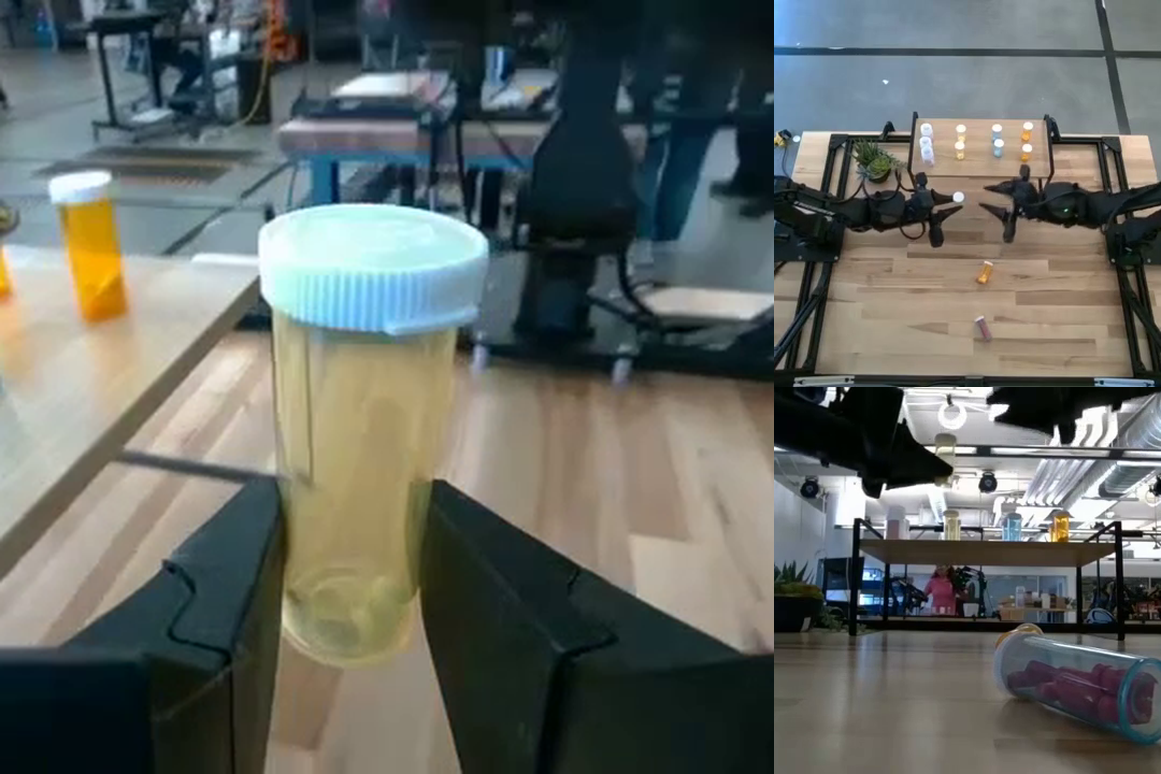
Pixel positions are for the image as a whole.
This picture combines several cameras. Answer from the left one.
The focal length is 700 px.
What is the distance between the camera and the white cap seen at column 375, row 271? Answer: 8 cm
What is the distance between the camera and the surface at column 286, row 392? Answer: 9 cm
What is the distance between the camera and the surface at column 742, row 512? Answer: 43 cm
What is the distance between the camera and the surface at column 23, row 487? Answer: 20 cm
What is the distance between the camera and the surface at column 377, row 615? Answer: 10 cm
What is the distance between the camera and the surface at column 20, row 609? Answer: 34 cm
Estimate the distance between the camera and the surface at column 470, row 126. Answer: 158 cm
